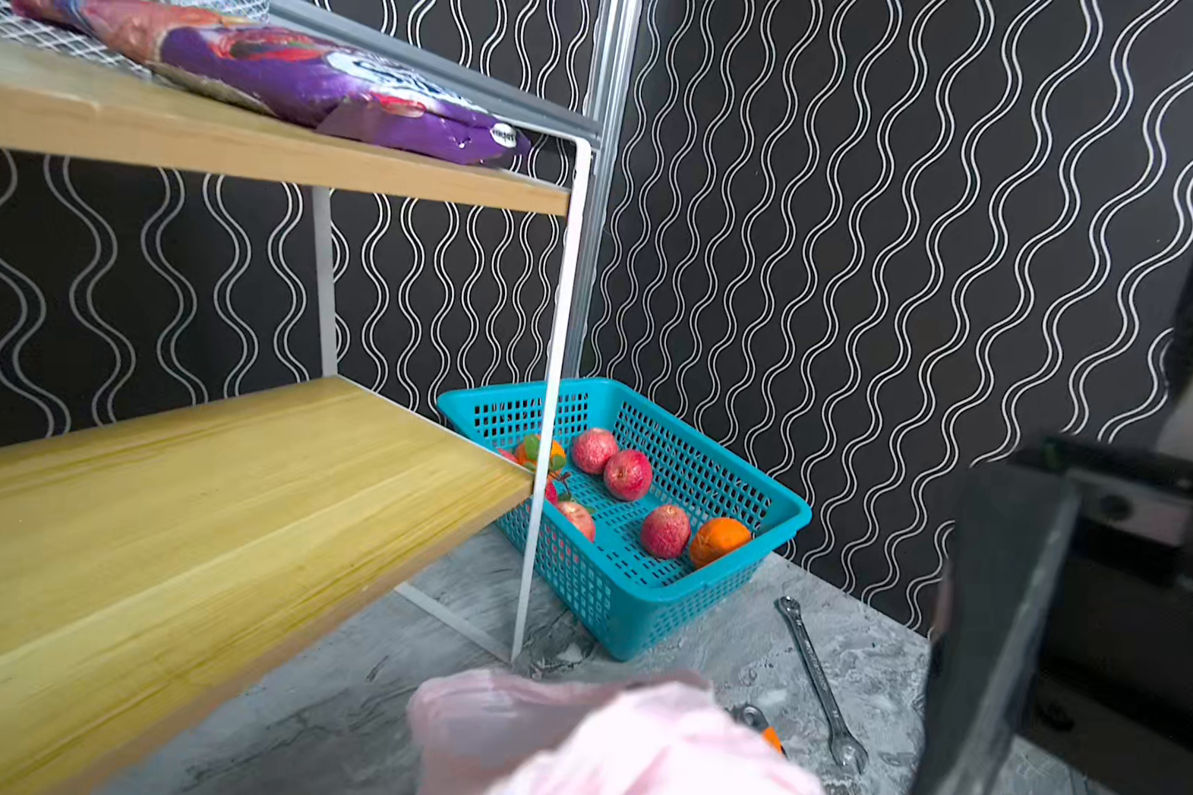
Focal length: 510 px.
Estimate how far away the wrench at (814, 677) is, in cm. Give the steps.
True size ≈ 17.1 cm
Edges: (778, 598), (858, 772)
Apparent size = √((858 - 778)² + (772 - 598)²) = 192 px
Depth = focal length · true size / apparent size = 510 · 17.1 / 192 = 45.4 cm
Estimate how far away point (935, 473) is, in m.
0.57
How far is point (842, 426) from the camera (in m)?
0.61
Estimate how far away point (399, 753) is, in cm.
33.1
